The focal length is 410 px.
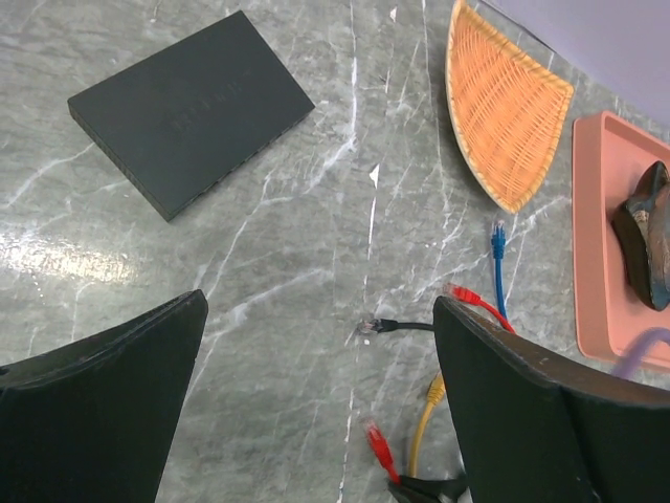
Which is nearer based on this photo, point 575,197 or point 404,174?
point 404,174

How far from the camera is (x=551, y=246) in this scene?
1.704ft

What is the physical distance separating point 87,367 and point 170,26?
34.0 centimetres

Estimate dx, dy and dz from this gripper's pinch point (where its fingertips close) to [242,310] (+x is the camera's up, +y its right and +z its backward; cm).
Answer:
(-2.7, -6.7, -17.7)

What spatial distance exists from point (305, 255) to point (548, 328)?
326 mm

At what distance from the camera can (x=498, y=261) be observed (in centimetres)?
46.1

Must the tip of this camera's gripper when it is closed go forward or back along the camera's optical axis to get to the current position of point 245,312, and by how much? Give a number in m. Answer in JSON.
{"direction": "forward", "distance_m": 0.178}

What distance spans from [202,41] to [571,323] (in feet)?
1.692

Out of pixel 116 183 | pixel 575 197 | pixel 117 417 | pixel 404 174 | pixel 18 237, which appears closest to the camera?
pixel 117 417

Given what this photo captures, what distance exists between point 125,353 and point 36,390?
1.09 inches

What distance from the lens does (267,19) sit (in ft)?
1.240

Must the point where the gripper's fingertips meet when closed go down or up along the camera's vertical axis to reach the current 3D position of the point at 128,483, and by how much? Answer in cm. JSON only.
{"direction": "down", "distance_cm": 3.7}

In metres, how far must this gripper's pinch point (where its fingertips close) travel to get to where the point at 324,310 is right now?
0.213

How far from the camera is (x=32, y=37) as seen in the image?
288 millimetres

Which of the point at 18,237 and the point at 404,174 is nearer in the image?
the point at 18,237

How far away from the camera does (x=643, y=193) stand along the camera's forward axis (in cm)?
55.6

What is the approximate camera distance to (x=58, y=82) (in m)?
0.291

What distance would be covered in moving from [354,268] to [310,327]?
0.069 metres

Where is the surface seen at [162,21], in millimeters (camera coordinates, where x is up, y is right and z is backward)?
(190, -140, -332)

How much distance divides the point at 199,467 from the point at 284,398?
7.8cm

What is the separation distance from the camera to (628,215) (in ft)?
1.698

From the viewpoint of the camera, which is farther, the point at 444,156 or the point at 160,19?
the point at 444,156

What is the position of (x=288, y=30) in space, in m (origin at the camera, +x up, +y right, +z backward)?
(0.212, -0.043, -0.386)

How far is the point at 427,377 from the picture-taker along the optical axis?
400 mm

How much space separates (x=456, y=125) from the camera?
41.9cm

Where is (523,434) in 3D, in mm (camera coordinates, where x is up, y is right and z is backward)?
(-34, 36, -77)

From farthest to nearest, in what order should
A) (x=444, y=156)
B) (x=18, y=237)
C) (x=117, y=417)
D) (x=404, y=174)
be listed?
(x=444, y=156), (x=404, y=174), (x=18, y=237), (x=117, y=417)
